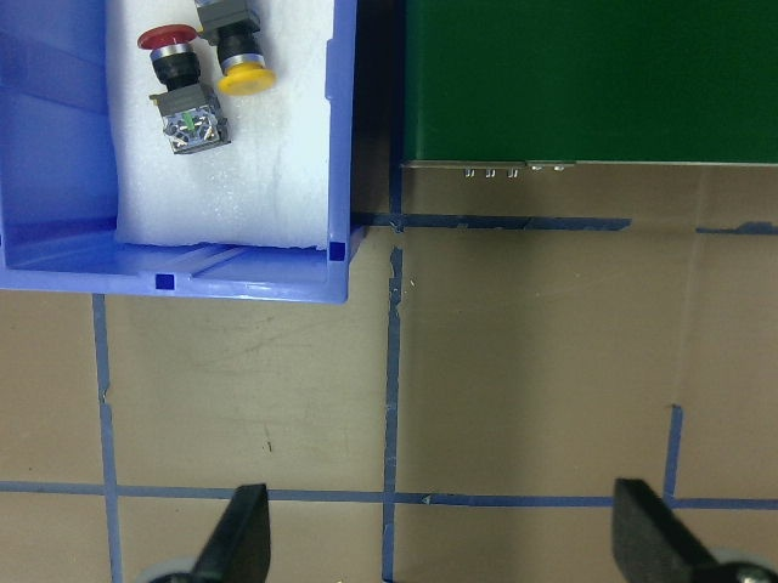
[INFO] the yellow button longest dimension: 3.4 cm.
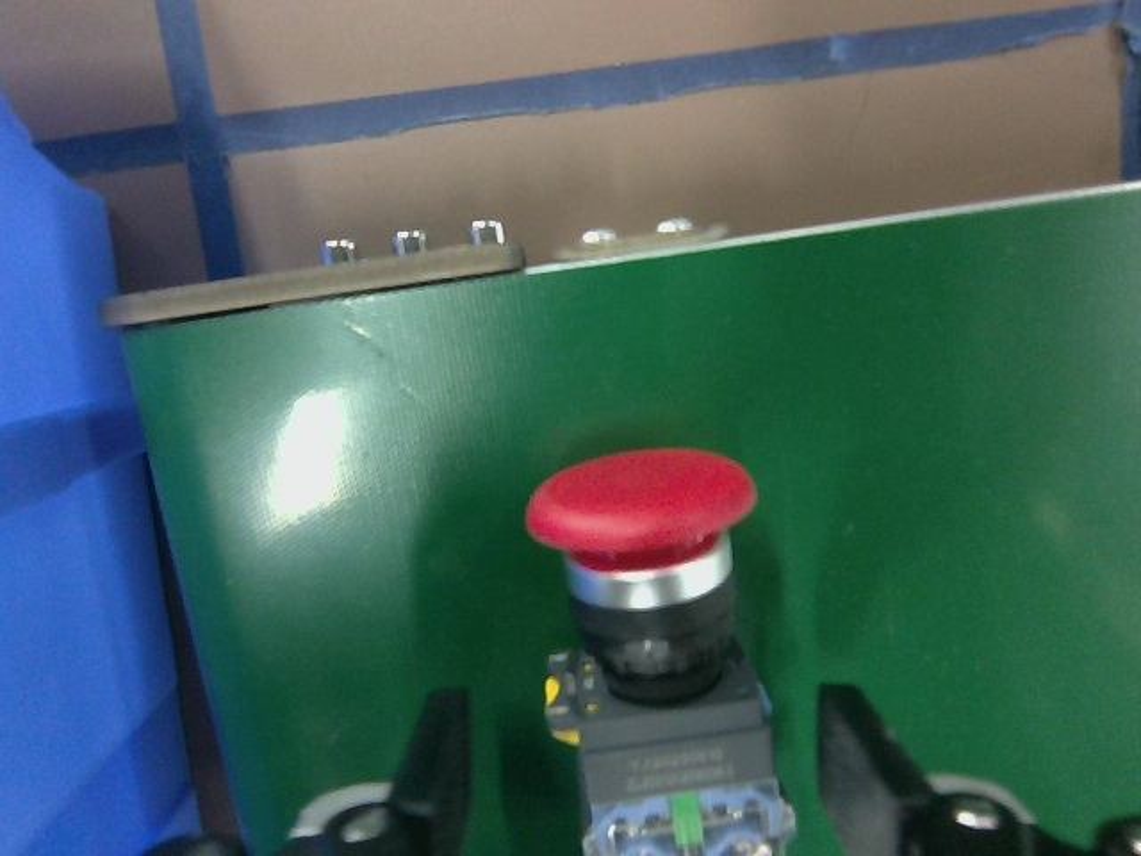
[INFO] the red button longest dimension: 4.1 cm.
